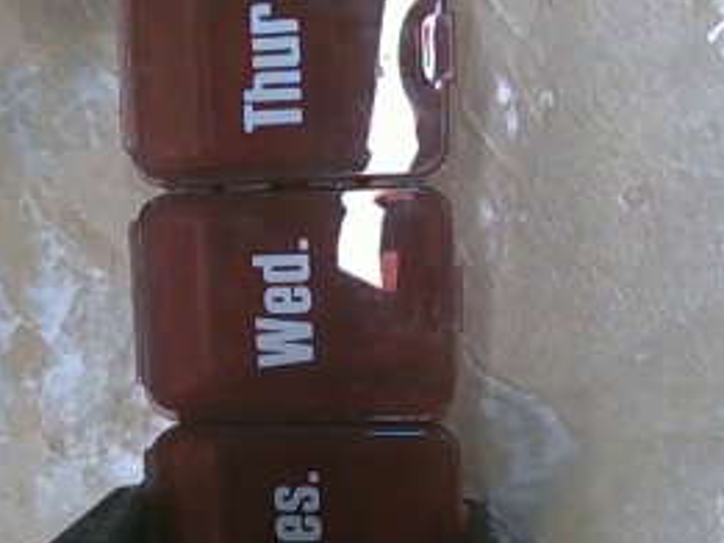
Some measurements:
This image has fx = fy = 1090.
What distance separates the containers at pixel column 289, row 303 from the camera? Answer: Maybe 126 millimeters.
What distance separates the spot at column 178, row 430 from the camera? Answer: Maybe 132 millimeters.
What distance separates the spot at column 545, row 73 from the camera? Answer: Maybe 146 millimeters.
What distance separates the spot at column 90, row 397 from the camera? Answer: Maybe 158 millimeters.
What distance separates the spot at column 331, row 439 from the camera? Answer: Maybe 126 millimeters.
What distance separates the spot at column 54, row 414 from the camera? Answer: Maybe 159 millimeters.
